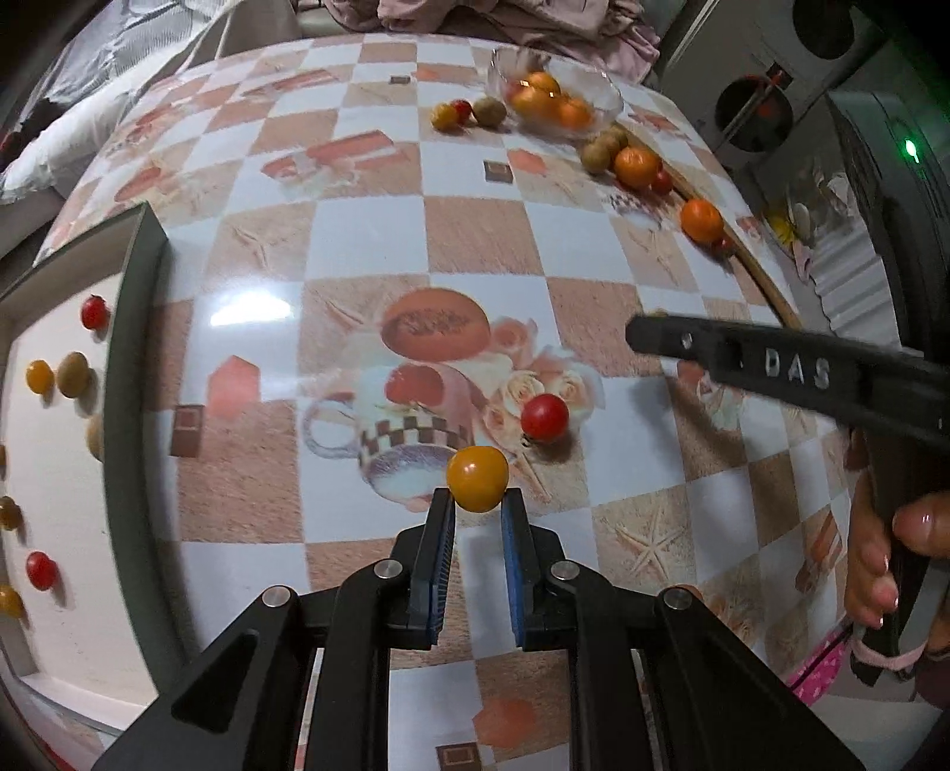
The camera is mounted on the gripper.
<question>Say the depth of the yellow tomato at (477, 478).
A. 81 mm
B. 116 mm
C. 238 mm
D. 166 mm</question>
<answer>B.</answer>
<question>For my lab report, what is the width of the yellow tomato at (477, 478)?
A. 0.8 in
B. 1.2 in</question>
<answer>A.</answer>
